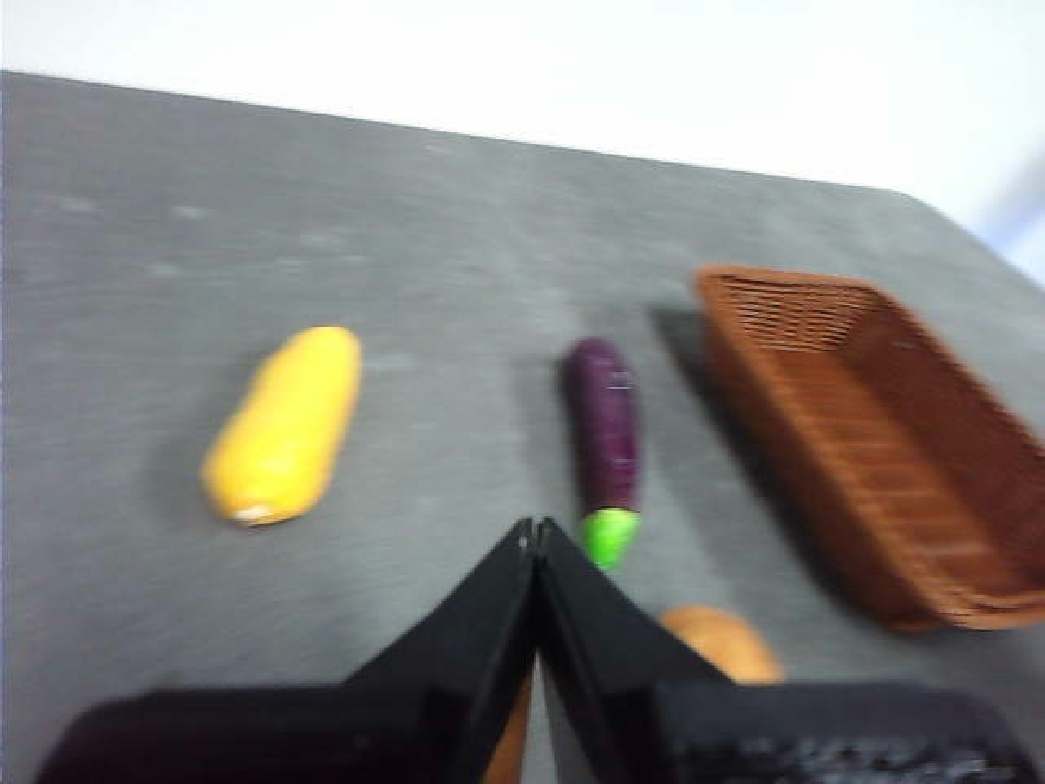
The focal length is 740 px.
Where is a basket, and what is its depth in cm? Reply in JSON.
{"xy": [911, 472], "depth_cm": 52.7}
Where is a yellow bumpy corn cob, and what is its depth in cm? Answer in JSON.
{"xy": [270, 461], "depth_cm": 32.3}
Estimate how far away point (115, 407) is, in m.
0.363
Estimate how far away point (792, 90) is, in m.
0.846
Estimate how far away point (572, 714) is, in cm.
9.2
